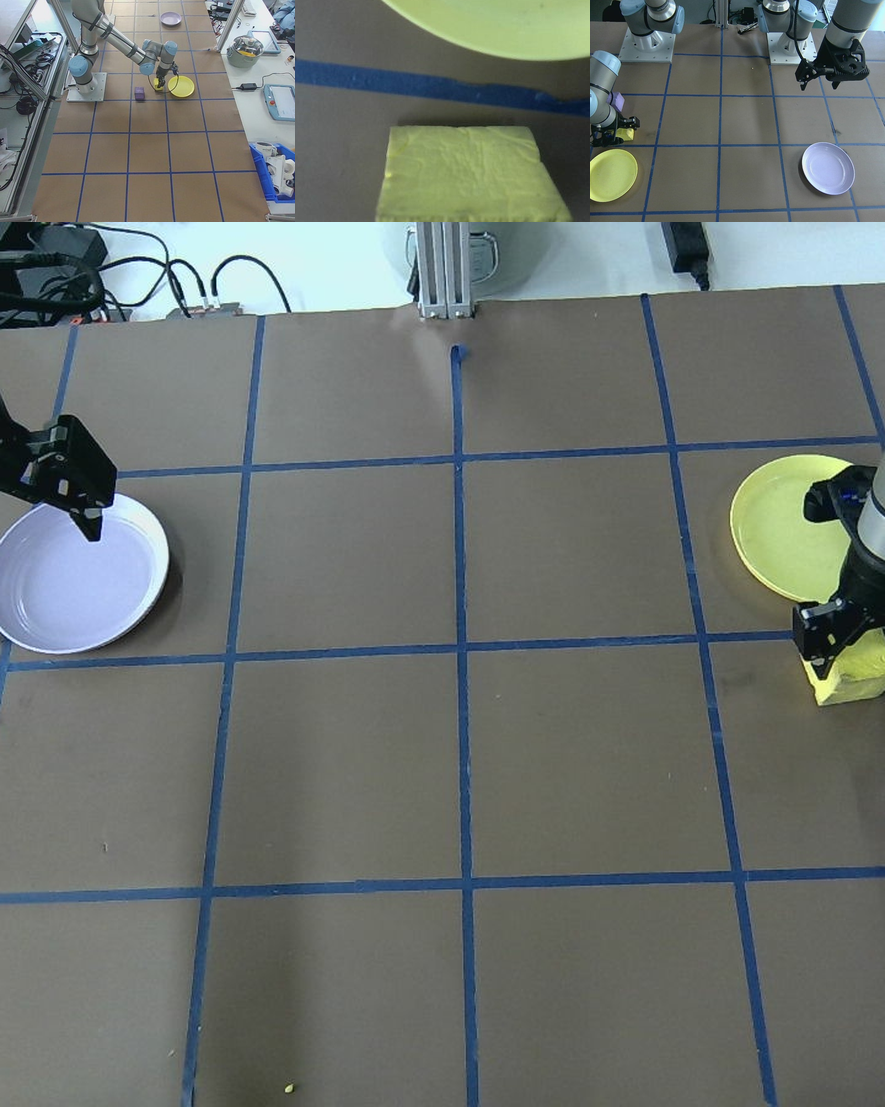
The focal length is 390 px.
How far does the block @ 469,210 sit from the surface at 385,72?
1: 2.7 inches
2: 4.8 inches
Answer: 1
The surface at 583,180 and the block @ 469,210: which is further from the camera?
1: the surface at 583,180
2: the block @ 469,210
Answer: 1
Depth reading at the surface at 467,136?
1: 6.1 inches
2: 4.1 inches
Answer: 1
